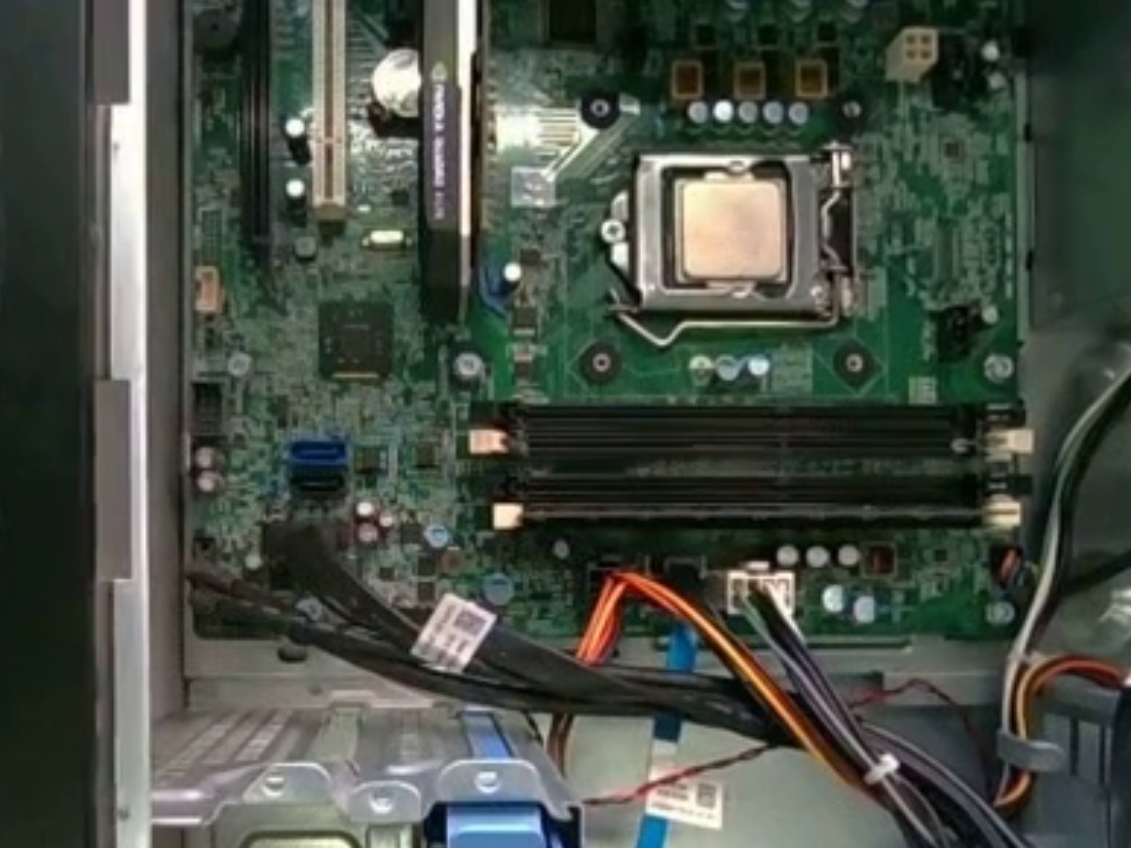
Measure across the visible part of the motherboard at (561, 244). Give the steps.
Real span ≈ 24.3 cm
Edges: (191, 244), (1018, 244)
Span in the image = 1018 - 191 = 827 px
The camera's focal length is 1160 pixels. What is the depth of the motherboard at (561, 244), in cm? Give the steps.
Depth = focal length × real span / span in the image = 1160 × 24.3 / 827 = 34.1 cm
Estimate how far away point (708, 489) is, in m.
0.330
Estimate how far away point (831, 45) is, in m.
0.339
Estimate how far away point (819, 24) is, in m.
0.338
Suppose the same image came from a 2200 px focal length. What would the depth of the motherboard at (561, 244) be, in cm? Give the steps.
Depth = focal length × real span / span in the image = 2200 × 24.3 / 827 = 64.6 cm
